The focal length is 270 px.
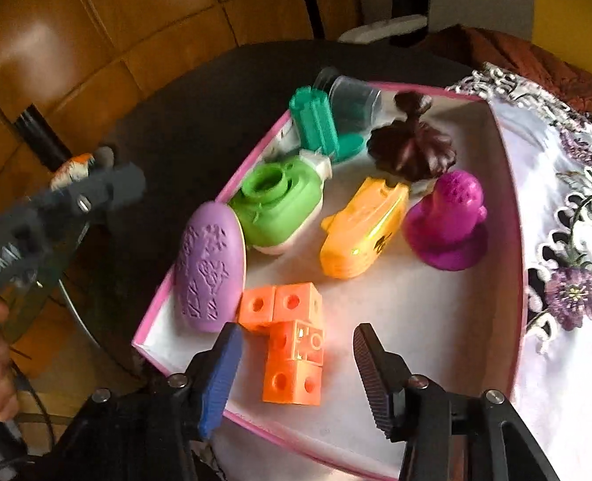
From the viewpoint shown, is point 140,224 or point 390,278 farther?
point 140,224

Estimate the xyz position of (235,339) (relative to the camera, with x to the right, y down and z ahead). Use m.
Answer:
(-0.025, 0.040, 0.103)

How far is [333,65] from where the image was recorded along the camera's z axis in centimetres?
36.4

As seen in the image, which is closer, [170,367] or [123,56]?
[170,367]

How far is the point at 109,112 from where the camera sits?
2.005ft

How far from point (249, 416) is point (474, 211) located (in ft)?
0.52

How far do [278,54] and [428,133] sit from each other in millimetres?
471

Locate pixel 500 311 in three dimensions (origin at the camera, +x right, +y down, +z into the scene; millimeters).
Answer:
(109, 36, 111)

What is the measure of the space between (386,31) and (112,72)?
797 mm

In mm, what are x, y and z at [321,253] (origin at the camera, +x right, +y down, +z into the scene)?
(13, 7, 140)

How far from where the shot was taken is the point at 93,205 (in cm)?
9.4

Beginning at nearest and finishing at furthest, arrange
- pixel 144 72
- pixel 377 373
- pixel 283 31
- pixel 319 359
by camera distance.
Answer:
pixel 377 373 < pixel 319 359 < pixel 144 72 < pixel 283 31

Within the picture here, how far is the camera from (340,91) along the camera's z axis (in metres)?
0.21

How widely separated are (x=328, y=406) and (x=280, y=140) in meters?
0.21

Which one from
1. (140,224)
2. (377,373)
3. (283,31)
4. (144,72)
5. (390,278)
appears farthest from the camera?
(283,31)

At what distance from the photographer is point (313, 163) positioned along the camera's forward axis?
0.18m

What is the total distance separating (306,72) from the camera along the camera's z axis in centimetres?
36.8

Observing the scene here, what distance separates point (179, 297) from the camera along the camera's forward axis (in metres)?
0.14

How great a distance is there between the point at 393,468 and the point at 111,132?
802 mm

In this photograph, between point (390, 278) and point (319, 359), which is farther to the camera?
point (390, 278)

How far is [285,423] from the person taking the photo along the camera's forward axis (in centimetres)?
11.4

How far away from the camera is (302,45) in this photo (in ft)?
1.58

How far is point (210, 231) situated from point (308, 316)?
2.68 inches
